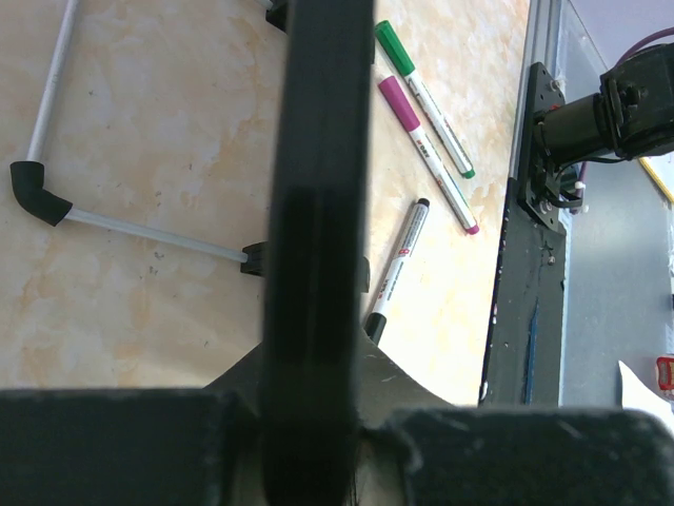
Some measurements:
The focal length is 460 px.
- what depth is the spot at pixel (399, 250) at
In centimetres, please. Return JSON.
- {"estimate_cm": 30.5}
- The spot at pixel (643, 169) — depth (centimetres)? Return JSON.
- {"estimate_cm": 80.3}
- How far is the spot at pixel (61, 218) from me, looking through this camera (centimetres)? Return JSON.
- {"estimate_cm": 17.1}
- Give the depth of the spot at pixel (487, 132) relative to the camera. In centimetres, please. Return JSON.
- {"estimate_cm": 43.1}
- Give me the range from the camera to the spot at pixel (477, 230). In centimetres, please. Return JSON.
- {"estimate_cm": 37.5}
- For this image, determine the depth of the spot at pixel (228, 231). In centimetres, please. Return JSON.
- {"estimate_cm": 22.3}
